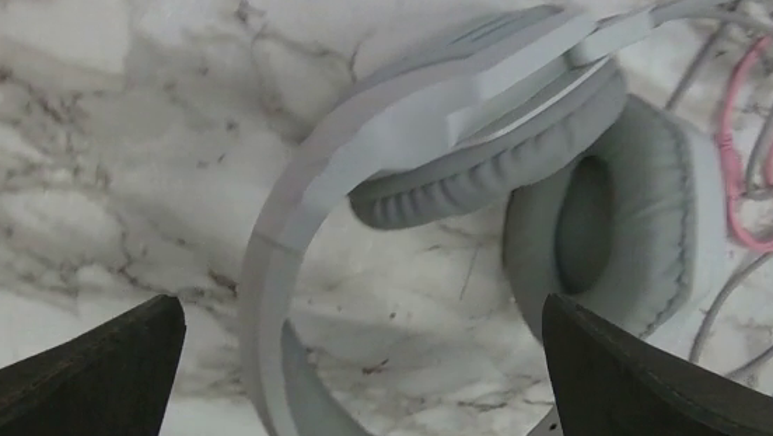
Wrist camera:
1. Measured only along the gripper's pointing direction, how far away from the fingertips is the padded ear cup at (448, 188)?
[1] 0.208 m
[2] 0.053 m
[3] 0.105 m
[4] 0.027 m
2
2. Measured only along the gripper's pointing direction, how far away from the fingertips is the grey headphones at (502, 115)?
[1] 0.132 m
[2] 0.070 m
2
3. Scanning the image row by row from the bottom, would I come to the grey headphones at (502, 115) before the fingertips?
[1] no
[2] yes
1
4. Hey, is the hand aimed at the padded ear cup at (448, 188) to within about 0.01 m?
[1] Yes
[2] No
2
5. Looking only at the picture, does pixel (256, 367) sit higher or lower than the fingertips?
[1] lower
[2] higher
1
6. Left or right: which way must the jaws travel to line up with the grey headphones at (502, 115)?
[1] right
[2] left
1
